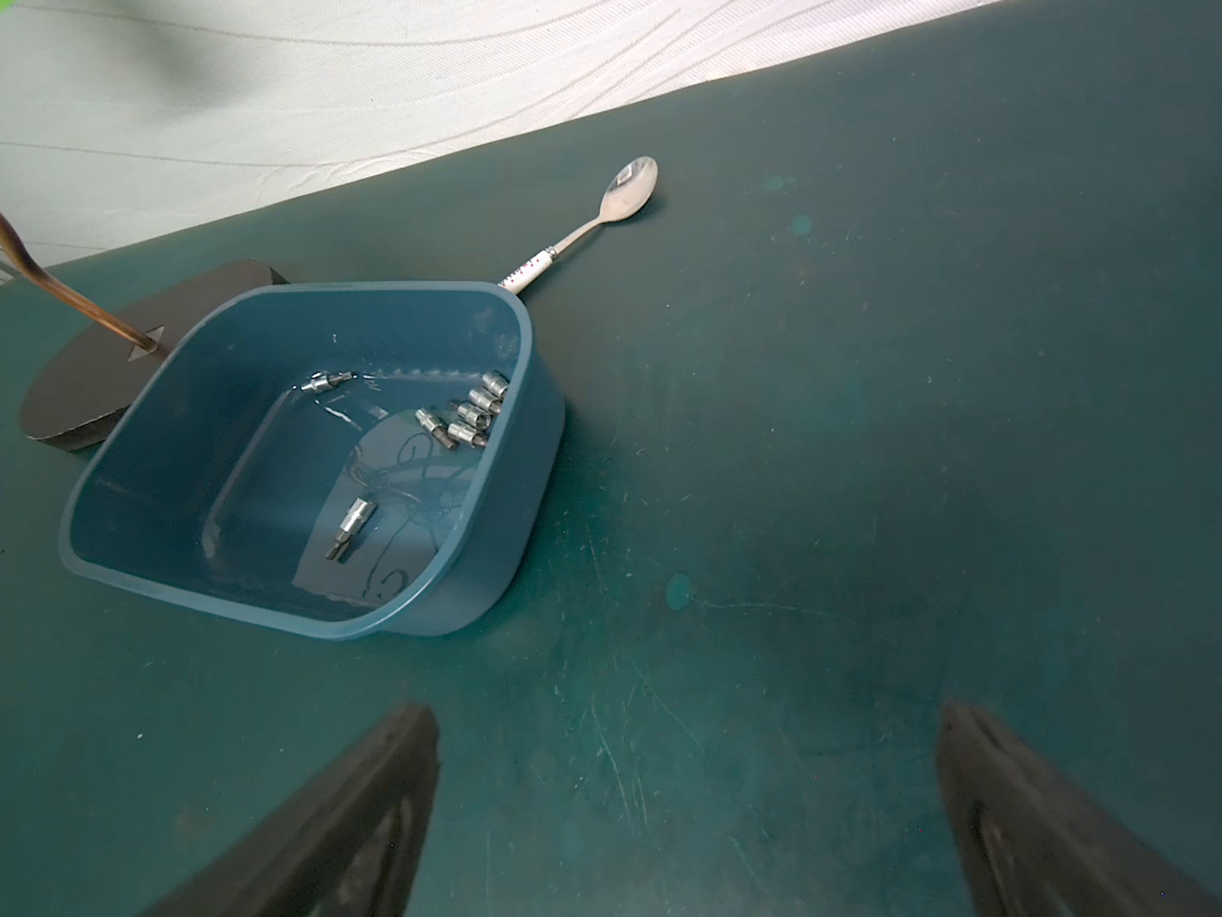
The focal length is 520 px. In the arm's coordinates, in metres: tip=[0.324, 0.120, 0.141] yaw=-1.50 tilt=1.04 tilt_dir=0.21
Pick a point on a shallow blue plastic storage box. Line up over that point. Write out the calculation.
Shallow blue plastic storage box: pixel (223, 481)
Going straight down, the gripper lands at: (752, 771)
Gap right in the picture ≈ -0.318 m
Gap up in the picture ≈ 0.145 m
Picture right, in the arm's axes = (cos(yaw), sin(yaw)) = (cos(-1.50), sin(-1.50)) = (0.071, -0.997)
Picture up, in the arm's axes = (-sin(yaw), cos(yaw)) = (0.997, 0.071)
Move = gap right × picture right + gap up × picture up = -0.318 × (0.071, -0.997) + 0.145 × (0.997, 0.071) = (0.122, 0.327) m
Target = tip + move = (0.324, 0.120) + (0.122, 0.327) = (0.446, 0.447) m
Distance to move = √(0.122² + 0.327²) = 0.349 m
Lined up before moving (within 0.02 m)? 0.349 ≥ 0.02, so no
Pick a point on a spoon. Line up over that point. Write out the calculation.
Spoon: pixel (633, 186)
Going straight down, the gripper lands at: (752, 771)
Gap right in the picture ≈ -0.057 m
Gap up in the picture ≈ 0.333 m
Picture right, in the arm's axes = (cos(yaw), sin(yaw)) = (cos(-1.50), sin(-1.50)) = (0.071, -0.997)
Picture up, in the arm's axes = (-sin(yaw), cos(yaw)) = (0.997, 0.071)
Move = gap right × picture right + gap up × picture up = -0.057 × (0.071, -0.997) + 0.333 × (0.997, 0.071) = (0.328, 0.080) m
Target = tip + move = (0.324, 0.120) + (0.328, 0.080) = (0.652, 0.200) m
Distance to move = √(0.328² + 0.080²) = 0.338 m
Lined up before moving (within 0.02 m)? 0.338 ≥ 0.02, so no
